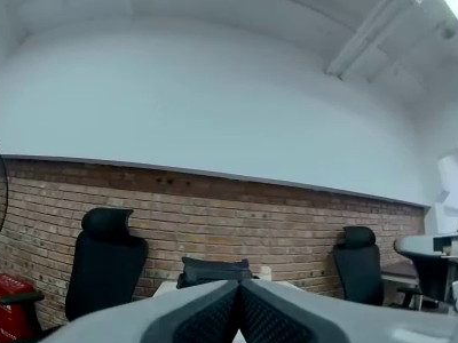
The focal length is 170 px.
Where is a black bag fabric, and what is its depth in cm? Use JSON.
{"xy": [198, 271], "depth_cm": 66.0}
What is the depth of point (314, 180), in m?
1.155
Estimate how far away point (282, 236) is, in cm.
116.4
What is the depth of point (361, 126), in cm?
146.1
